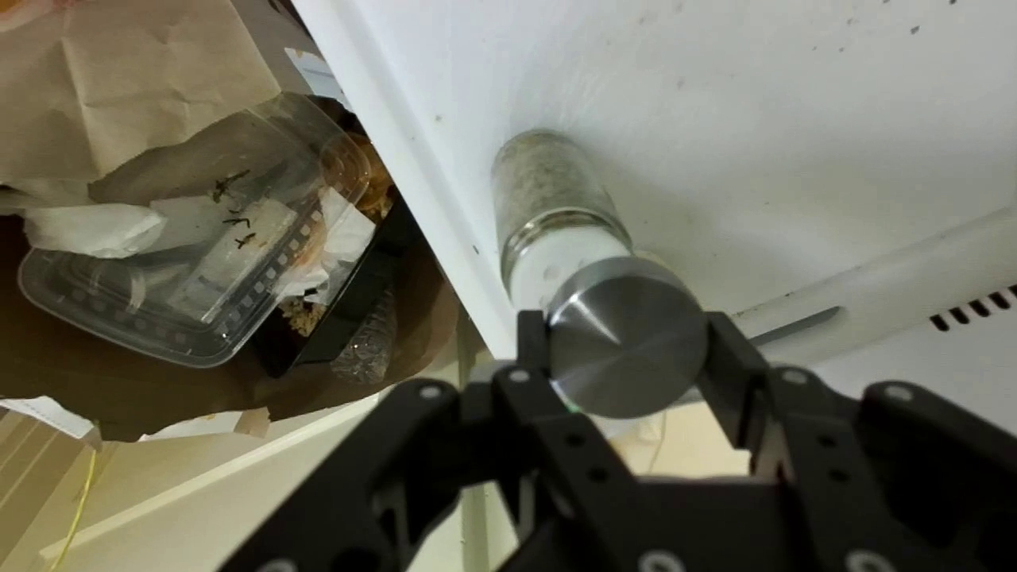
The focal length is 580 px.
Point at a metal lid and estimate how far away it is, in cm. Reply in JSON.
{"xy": [626, 318], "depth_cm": 14.9}
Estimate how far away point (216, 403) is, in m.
0.456
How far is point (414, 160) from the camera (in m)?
0.243
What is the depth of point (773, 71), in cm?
23.7
